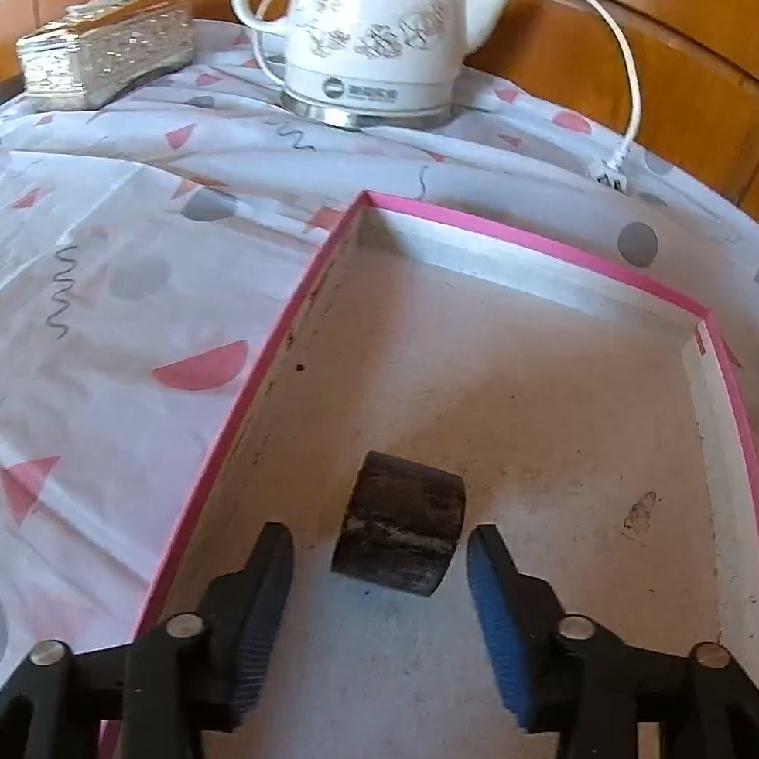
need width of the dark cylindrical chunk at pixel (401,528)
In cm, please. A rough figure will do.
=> About 3 cm, judging by the image.
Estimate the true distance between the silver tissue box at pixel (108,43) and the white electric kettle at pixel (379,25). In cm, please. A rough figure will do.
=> Roughly 27 cm in a straight line.
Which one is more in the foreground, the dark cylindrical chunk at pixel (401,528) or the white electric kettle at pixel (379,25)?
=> Pretty sure it's the dark cylindrical chunk.
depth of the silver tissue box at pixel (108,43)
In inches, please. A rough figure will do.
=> The silver tissue box at pixel (108,43) sits about 12 in away.
